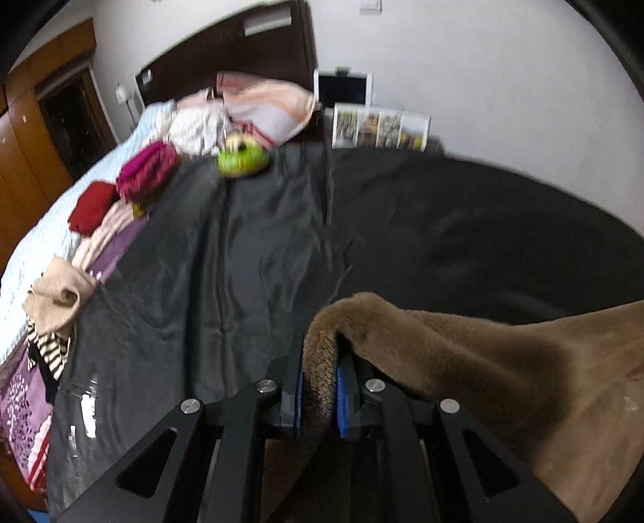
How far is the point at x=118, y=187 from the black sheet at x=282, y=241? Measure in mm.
about 801 mm

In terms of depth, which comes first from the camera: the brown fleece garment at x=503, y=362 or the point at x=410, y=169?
the brown fleece garment at x=503, y=362

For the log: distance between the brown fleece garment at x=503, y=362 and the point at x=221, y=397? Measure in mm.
about 160 mm

